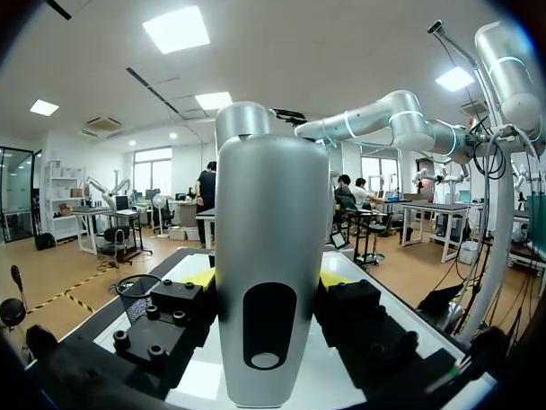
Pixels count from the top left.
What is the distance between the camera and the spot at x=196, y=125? About 3869 mm.
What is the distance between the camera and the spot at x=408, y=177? About 5025 mm.
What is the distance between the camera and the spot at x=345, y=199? About 2593 mm.
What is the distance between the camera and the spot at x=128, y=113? About 2625 mm.
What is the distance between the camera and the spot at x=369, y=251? About 2783 mm.
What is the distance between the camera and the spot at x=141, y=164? About 5126 mm.
